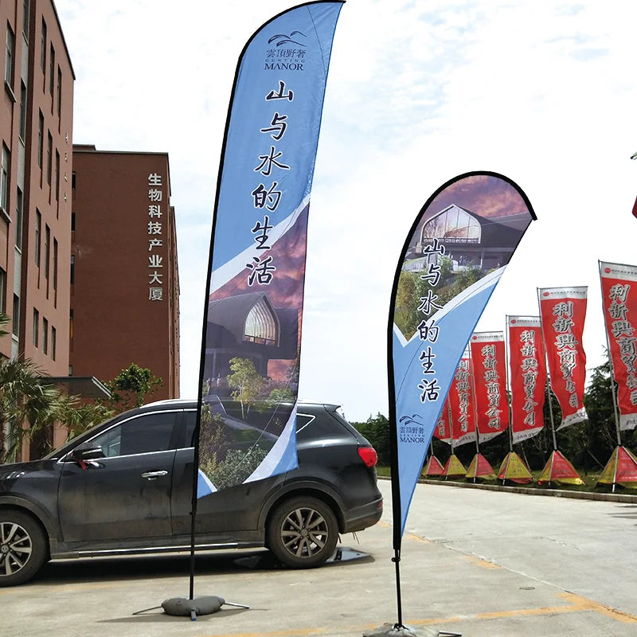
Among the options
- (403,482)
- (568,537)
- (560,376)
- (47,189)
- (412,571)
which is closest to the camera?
(403,482)

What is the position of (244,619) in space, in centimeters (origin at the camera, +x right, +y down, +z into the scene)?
(-58, 234, 659)

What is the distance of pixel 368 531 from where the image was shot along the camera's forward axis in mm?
13461

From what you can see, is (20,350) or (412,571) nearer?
(412,571)

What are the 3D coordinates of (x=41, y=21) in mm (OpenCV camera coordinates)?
(-9873, -10612, 30234)

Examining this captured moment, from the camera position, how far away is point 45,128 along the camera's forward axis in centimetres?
3062

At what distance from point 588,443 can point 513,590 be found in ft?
128

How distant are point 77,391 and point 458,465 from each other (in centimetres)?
1521

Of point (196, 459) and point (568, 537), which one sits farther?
point (568, 537)

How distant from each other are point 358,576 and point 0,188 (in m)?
19.0

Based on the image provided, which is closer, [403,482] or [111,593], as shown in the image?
[403,482]

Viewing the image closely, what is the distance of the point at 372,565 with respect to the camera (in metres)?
9.45

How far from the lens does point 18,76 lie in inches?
1029

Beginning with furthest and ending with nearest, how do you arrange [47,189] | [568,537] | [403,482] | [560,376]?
1. [47,189]
2. [560,376]
3. [568,537]
4. [403,482]

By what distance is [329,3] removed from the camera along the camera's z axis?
7.05m

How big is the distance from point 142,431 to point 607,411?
40556 millimetres

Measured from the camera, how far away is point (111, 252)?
2355 inches

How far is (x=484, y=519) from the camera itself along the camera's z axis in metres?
15.1

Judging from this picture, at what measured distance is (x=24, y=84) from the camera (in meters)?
27.6

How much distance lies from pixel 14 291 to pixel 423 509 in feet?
48.0

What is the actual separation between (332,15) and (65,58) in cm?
3199

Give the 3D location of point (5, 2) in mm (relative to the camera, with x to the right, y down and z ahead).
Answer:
(-8973, -9065, 24328)

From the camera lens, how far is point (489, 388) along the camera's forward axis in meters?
29.1
